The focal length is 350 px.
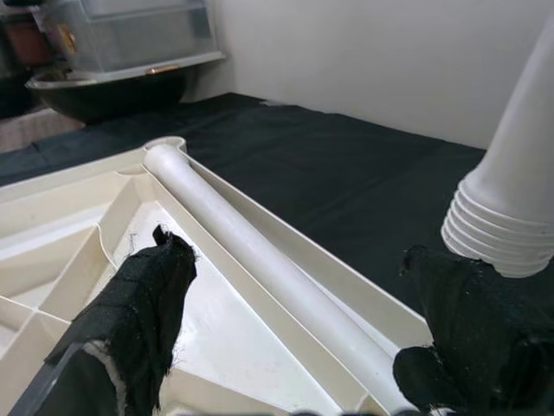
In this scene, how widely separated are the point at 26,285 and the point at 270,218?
0.188 meters

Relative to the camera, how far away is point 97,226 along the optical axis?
0.952 feet

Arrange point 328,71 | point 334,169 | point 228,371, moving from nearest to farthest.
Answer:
point 228,371
point 334,169
point 328,71

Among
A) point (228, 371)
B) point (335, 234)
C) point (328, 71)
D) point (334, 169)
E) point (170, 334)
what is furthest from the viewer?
point (328, 71)

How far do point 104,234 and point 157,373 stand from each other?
25.0 cm

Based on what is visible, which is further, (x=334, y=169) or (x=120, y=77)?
(x=120, y=77)

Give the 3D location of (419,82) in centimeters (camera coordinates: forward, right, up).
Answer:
(47.2, 18.4, 16.9)

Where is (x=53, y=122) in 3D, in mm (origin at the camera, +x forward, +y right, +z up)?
(839, -544, 207)

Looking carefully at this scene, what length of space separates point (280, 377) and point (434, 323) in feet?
0.415

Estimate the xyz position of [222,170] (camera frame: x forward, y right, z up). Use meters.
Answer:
(0.440, -0.074, 0.048)

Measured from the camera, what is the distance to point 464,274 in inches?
3.09

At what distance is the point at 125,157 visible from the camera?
39.3 cm

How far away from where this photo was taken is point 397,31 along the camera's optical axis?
1.532 feet

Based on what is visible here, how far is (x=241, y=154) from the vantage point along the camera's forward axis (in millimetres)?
483

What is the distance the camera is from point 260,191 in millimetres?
390

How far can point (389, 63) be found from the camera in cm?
49.3

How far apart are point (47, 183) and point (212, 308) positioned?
24.7cm

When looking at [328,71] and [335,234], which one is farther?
[328,71]

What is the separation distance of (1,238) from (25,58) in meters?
0.717

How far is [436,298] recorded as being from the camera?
0.290ft

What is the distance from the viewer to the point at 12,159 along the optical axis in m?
0.555

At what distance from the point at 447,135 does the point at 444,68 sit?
85 mm

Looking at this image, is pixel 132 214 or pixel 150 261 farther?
pixel 132 214
